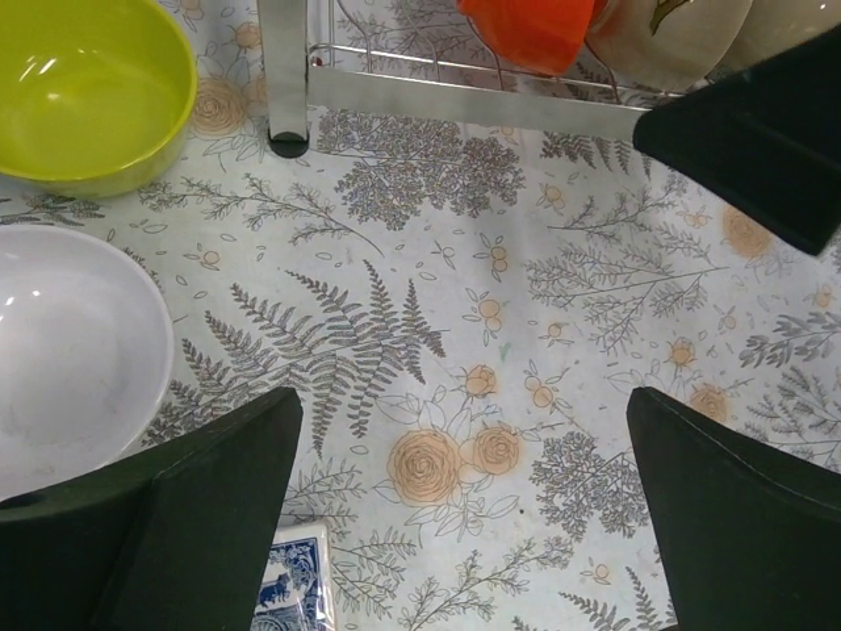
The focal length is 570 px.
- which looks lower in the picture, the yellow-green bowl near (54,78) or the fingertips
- the fingertips
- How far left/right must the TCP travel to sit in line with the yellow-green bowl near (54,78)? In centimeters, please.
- 21.5 centimeters left
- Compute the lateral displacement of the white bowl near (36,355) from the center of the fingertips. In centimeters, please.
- 19.9 centimeters left
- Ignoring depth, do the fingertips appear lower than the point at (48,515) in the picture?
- no
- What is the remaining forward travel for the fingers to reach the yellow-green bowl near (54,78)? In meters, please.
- 0.199 meters
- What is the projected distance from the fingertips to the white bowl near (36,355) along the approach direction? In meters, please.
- 0.070 meters
